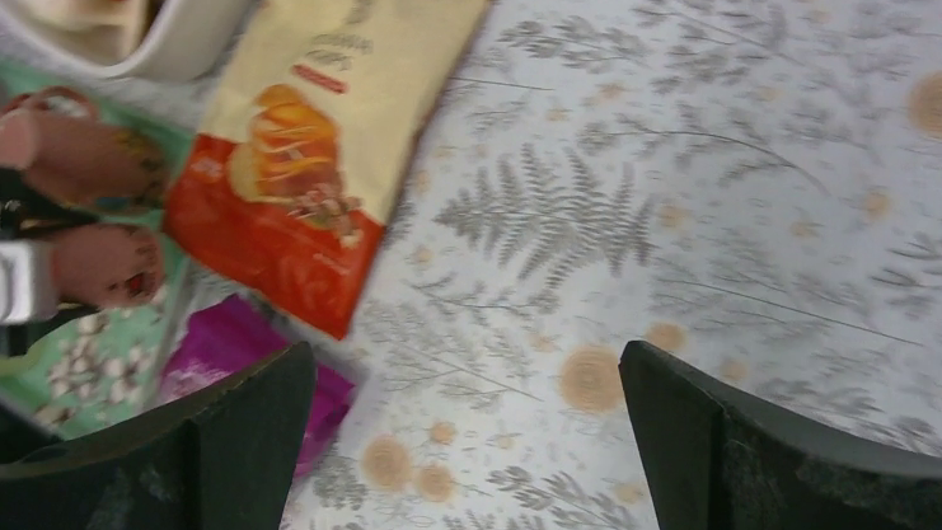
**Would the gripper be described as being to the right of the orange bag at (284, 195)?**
Yes

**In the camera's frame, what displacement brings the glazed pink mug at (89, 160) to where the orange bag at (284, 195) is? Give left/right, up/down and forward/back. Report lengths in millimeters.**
Right 161 millimeters, down 30 millimeters, back 9 millimeters

